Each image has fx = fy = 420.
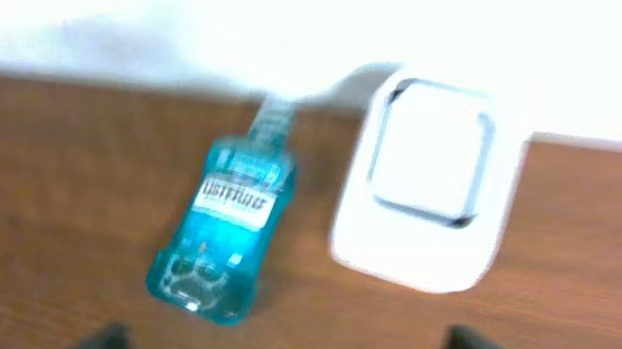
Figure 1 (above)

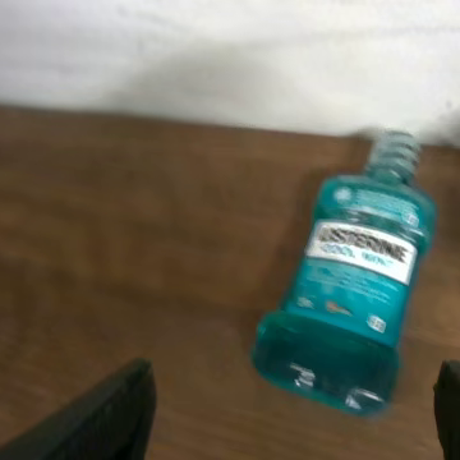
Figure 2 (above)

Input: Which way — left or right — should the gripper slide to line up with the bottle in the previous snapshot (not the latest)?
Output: Left.
